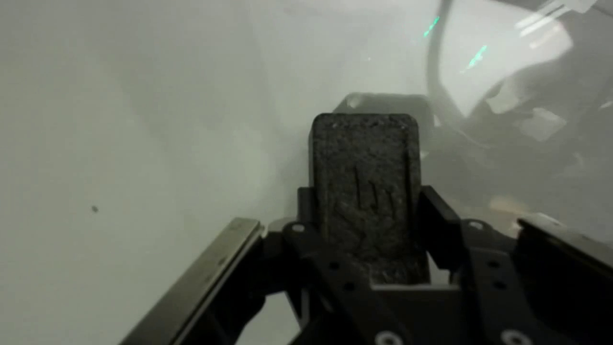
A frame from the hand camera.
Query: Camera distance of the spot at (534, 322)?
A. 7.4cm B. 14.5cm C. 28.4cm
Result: A. 7.4cm
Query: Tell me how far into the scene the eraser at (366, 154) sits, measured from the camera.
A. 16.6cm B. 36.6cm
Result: A. 16.6cm
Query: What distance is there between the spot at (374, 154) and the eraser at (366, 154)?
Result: 0.4cm
